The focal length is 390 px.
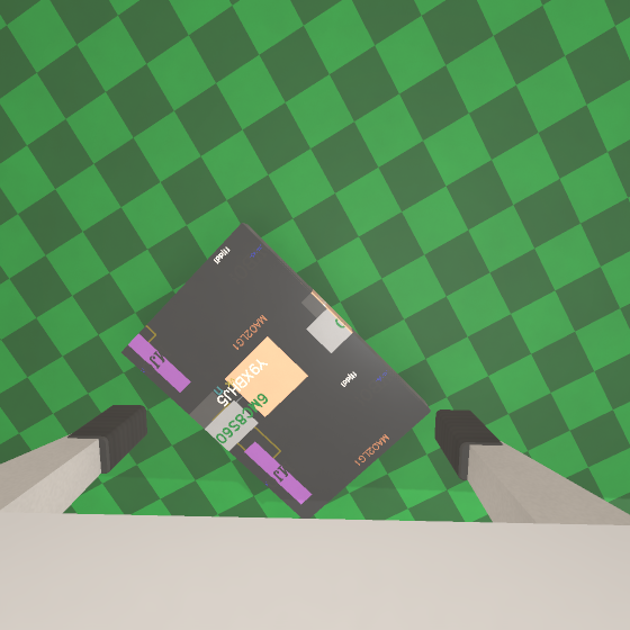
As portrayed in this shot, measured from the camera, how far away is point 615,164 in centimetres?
31.5

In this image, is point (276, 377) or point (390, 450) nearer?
point (276, 377)

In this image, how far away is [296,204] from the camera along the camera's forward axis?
32.8 cm

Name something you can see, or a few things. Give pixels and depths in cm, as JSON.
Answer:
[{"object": "book", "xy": [276, 374], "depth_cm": 32.9}]

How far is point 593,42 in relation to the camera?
0.30 meters

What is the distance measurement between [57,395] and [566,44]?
0.53m

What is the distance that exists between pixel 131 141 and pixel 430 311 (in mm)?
292

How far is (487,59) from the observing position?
30.5cm

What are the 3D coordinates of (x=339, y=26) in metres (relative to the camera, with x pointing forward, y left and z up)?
(0.305, -0.019, 0.227)

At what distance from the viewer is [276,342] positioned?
12.78 inches

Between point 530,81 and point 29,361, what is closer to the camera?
point 530,81

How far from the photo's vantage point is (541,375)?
0.34m

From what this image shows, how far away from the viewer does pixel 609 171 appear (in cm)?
31.6

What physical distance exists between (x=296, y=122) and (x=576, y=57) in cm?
22.4

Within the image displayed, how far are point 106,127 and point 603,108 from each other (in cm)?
40.4

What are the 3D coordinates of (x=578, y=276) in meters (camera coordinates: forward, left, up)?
(0.330, -0.225, 0.033)

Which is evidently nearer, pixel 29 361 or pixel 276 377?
pixel 276 377

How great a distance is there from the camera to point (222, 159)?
0.32 metres
